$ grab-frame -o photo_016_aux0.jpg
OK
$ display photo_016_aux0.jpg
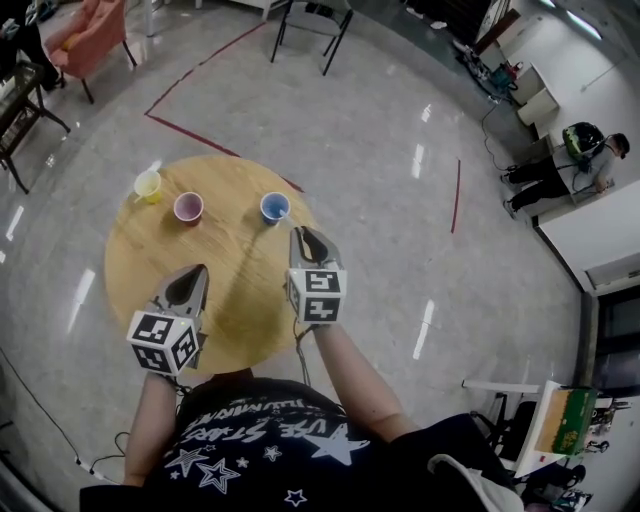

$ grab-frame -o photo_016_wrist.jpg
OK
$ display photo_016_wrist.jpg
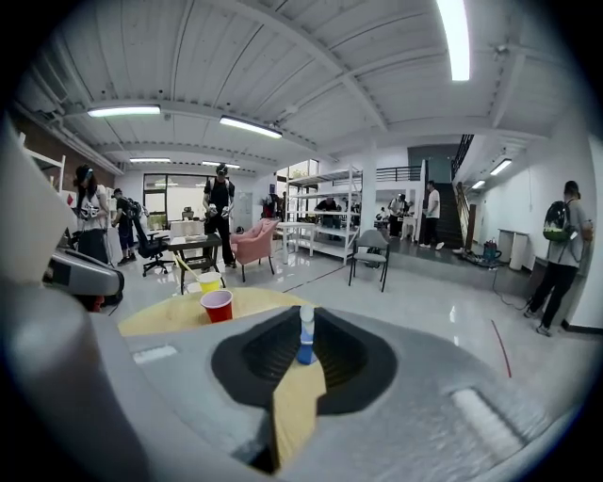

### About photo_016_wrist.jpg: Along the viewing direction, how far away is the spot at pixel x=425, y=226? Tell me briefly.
About 3.42 metres.

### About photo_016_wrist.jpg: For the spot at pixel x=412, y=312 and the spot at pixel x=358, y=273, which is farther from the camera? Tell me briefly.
The spot at pixel x=358, y=273, by depth.

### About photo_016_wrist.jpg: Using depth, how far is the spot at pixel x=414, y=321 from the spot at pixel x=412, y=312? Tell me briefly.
0.18 metres or so.

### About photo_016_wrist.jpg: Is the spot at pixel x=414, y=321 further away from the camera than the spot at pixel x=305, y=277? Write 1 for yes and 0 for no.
0

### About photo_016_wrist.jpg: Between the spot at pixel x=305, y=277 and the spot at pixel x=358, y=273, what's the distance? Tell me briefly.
Around 0.95 metres.

